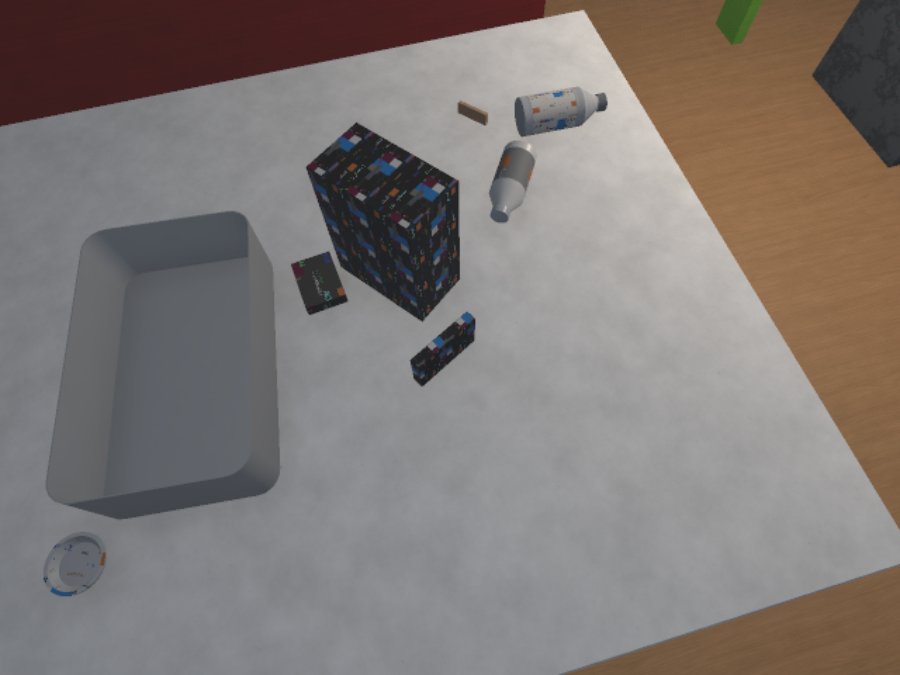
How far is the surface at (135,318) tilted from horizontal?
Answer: 0°.
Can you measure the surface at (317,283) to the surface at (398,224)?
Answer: 25.2 centimetres.
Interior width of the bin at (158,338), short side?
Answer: 22.8 centimetres.
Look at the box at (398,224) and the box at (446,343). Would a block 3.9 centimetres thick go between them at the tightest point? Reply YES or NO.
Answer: YES.
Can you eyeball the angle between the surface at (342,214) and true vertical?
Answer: 0°.
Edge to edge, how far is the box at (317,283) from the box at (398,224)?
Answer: 0.8 centimetres.
